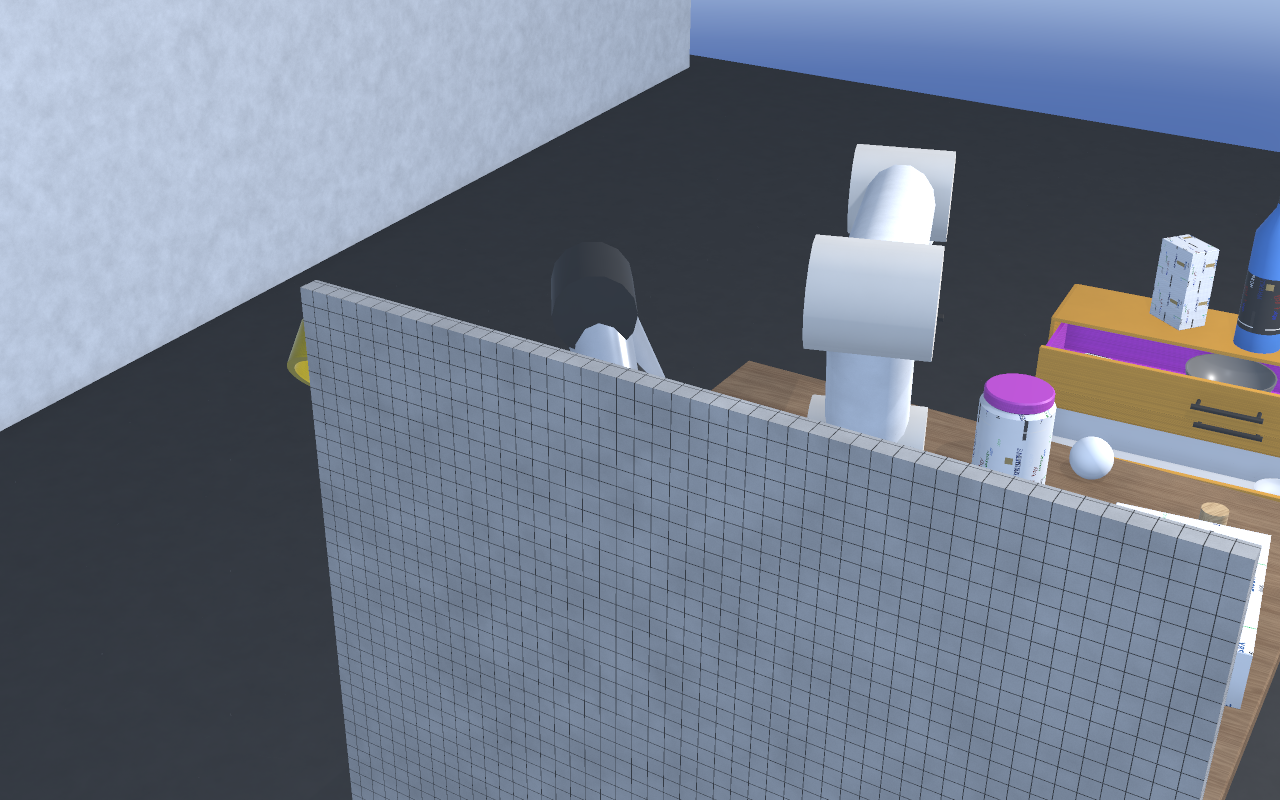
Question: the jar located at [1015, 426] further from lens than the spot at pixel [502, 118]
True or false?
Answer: False.

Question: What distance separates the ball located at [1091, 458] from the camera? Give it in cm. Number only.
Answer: 183

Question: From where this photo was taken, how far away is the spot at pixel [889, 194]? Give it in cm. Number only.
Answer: 165

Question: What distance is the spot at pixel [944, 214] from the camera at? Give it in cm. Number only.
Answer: 179

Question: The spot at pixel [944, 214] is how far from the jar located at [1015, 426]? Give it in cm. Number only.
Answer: 26

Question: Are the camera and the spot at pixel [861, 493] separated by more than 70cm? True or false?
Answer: True.

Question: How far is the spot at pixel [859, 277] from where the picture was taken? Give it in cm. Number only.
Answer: 137

